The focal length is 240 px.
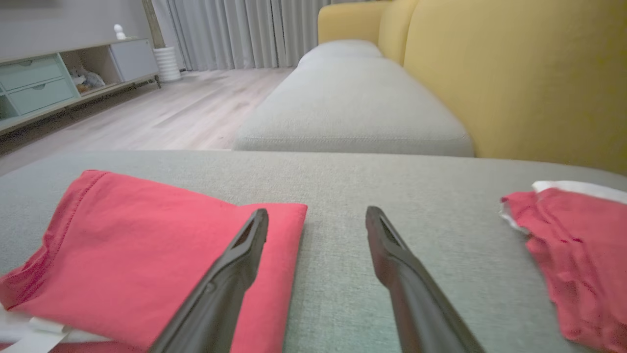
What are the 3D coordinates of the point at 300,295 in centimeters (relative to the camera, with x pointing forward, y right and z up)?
(17.1, -1.0, -7.0)

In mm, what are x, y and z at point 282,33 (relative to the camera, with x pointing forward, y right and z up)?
(3151, -408, 2151)

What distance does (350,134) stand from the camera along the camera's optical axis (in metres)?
0.52

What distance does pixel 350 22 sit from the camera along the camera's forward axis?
2.38 meters

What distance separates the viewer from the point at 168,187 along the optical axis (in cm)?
21.7

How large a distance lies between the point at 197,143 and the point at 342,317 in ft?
4.70

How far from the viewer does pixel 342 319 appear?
0.514ft

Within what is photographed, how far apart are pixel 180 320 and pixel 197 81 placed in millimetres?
3366

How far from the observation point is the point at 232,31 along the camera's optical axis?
318.0cm

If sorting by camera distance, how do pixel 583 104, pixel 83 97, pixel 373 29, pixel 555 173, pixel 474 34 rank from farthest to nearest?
1. pixel 373 29
2. pixel 83 97
3. pixel 474 34
4. pixel 583 104
5. pixel 555 173

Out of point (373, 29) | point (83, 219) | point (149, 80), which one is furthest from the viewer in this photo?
point (149, 80)

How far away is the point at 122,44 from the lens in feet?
6.88

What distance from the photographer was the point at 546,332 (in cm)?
14.5

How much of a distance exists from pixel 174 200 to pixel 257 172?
127 millimetres

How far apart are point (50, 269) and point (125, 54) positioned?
2848mm

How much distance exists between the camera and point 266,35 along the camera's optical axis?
10.423 feet

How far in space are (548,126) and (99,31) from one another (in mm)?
3385

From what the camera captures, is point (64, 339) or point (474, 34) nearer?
point (64, 339)

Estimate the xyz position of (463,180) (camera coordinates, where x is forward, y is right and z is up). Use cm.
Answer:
(29.1, 18.2, 2.0)

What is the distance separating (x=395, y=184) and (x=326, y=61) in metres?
1.11

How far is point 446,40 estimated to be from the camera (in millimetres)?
744

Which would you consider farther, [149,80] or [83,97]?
[149,80]

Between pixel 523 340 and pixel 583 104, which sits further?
pixel 583 104
